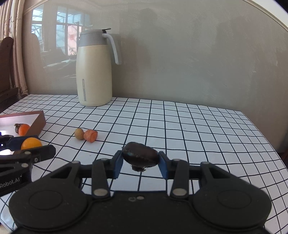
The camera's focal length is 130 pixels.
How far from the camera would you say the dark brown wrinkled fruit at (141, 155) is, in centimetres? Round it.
13 cm

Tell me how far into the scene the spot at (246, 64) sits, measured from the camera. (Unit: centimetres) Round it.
41 cm

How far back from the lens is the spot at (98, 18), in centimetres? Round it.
40 cm

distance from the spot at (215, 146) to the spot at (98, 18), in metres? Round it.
0.61 m

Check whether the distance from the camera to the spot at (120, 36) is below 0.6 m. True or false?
True

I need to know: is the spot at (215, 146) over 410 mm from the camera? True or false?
False

